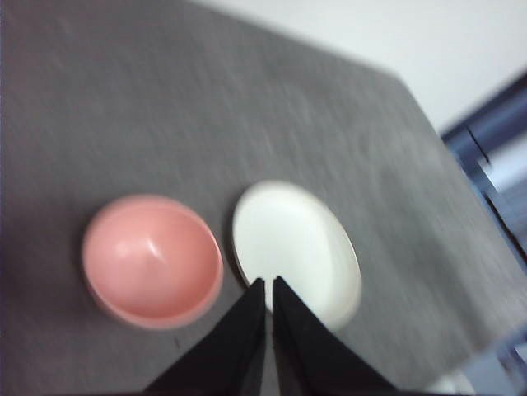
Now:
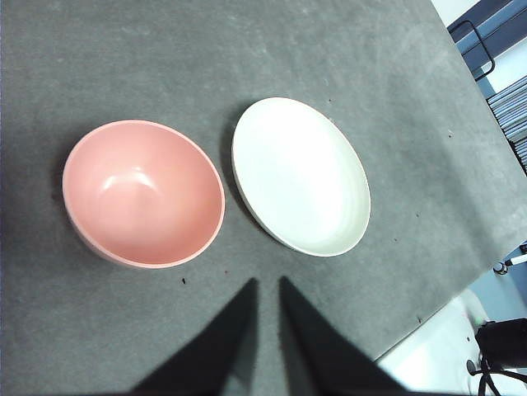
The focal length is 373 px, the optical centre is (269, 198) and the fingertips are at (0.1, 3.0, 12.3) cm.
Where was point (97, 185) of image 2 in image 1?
[112, 253]
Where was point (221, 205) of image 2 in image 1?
[219, 274]
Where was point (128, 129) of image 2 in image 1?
[145, 208]
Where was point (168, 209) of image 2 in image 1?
[171, 275]
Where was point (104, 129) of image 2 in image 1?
[126, 206]
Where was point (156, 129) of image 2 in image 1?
[168, 207]
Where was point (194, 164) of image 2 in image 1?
[198, 238]
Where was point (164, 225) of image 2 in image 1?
[166, 288]
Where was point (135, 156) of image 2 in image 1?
[147, 230]
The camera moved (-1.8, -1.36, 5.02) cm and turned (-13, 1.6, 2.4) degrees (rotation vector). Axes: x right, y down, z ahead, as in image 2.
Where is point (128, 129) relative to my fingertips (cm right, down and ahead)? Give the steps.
Match in image 1: (145, 208)
Lens distortion: small
With the camera's turn undone = (145, 208) rotated by (13, -1.6, -2.4) degrees = (130, 128)
Parallax in x = 130 - 128 = 2 px, too small to triangulate
Depth by eye ≈ 30.5 cm
Right of the camera = (x - centre x) * depth / focal length = (128 - 269) * 30.5 / 373 = -11.5 cm
Down from the camera = (y - centre y) * depth / focal length = (129 - 198) * 30.5 / 373 = -5.6 cm
Offset = (right, down, depth) - fingertips = (-11.5, -5.6, 30.5) - (0.1, 3.0, 12.3) = (-11.6, -8.6, 18.2) cm
Would closing now pinch that exact spot? no
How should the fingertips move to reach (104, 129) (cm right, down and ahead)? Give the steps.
Match in image 1: (126, 206)
Lens distortion: small
With the camera's turn undone = (126, 206) rotated by (13, -1.6, -2.4) degrees = (110, 126)
Parallax in x = 110 - 104 = 6 px, too small to triangulate
Depth by eye ≈ 28.7 cm
Right of the camera = (x - centre x) * depth / focal length = (104 - 269) * 28.7 / 373 = -12.7 cm
Down from the camera = (y - centre y) * depth / focal length = (129 - 198) * 28.7 / 373 = -5.3 cm
Offset = (right, down, depth) - fingertips = (-12.7, -5.3, 28.7) - (0.1, 3.0, 12.3) = (-12.8, -8.3, 16.4) cm
Would closing now pinch that exact spot? no
